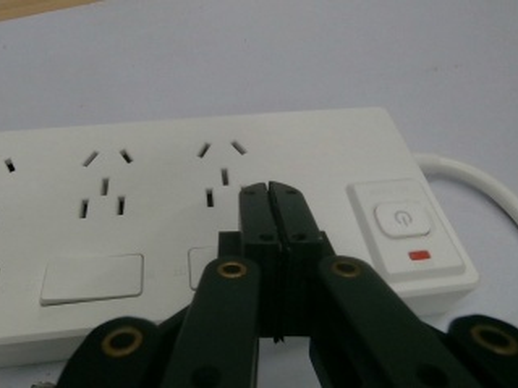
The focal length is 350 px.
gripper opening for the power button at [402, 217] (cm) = 1.8
